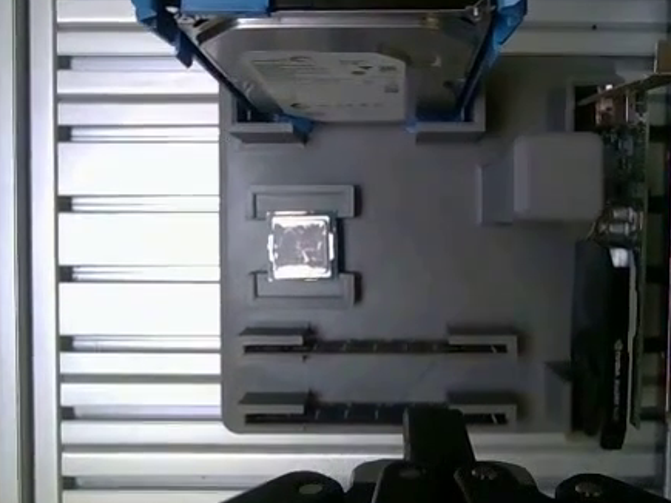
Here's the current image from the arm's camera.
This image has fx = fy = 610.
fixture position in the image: x=406, y=264
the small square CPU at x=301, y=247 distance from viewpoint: 324 mm.
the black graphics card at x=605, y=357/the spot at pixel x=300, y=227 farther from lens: The spot at pixel x=300, y=227.
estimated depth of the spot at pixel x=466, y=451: 133 mm.
